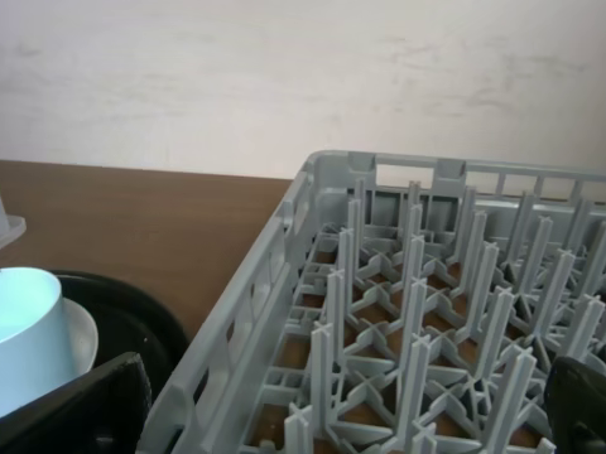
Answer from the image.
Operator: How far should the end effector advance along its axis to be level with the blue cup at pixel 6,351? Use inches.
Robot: About 3.6 in.
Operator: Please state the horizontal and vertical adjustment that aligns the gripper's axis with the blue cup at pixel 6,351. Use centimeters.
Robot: It's 17.3 cm left and 7.5 cm down in the gripper's frame.
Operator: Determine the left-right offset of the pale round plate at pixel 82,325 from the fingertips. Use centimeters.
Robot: Roughly 19.9 cm left.
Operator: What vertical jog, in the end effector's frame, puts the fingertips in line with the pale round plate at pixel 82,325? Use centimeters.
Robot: The gripper should go 12.8 cm down.
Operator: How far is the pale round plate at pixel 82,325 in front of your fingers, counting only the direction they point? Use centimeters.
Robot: Around 17.8 cm forward.
